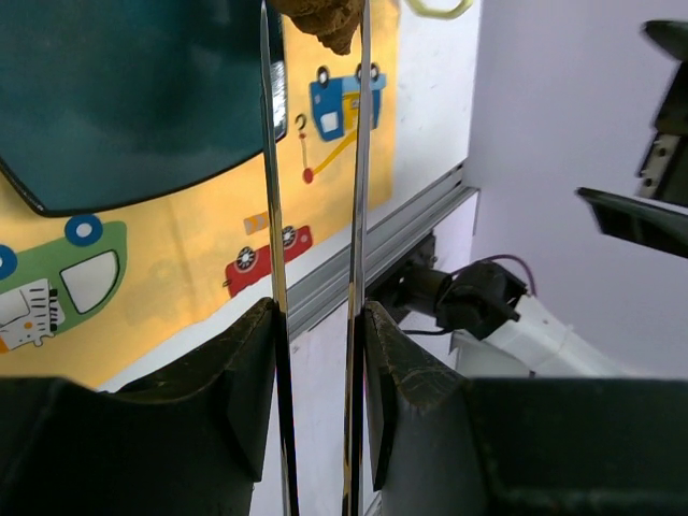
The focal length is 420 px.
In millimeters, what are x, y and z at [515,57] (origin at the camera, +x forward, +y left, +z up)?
(638, -274, 312)

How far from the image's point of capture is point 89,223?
0.736 feet

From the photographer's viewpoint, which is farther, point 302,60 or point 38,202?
point 302,60

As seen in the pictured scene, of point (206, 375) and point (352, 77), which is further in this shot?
point (352, 77)

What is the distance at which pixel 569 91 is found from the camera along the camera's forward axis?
619 millimetres

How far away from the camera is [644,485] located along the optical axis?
2.9 cm

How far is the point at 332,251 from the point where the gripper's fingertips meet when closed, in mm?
283

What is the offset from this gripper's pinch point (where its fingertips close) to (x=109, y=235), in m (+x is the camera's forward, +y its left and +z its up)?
(0.086, 0.122, 0.031)

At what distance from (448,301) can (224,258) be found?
0.30 metres

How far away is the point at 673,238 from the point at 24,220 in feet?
1.14

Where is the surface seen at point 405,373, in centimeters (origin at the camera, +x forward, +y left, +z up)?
(8.2, -1.4, -2.2)

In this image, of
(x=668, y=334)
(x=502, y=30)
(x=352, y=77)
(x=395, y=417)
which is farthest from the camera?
(x=668, y=334)

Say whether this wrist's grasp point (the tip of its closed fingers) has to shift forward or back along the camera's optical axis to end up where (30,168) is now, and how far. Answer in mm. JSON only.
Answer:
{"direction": "forward", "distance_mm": 25}

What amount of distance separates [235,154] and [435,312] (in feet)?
1.15

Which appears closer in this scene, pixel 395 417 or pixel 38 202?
pixel 395 417

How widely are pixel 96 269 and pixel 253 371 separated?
0.17 meters

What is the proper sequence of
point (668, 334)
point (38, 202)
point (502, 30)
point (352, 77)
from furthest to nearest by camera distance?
point (668, 334)
point (502, 30)
point (352, 77)
point (38, 202)

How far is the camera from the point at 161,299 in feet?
0.90

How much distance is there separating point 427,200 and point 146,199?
447 mm

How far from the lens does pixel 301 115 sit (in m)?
0.34

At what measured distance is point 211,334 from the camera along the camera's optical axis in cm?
32.2

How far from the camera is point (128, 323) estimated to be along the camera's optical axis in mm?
260

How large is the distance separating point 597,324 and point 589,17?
19.51 inches

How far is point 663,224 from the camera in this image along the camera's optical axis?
23.1 centimetres

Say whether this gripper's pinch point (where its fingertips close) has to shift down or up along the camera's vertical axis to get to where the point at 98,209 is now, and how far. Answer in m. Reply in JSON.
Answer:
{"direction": "up", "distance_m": 0.042}

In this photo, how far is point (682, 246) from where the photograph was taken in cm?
24.6

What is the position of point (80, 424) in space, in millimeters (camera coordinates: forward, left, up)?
(42, 26, -16)
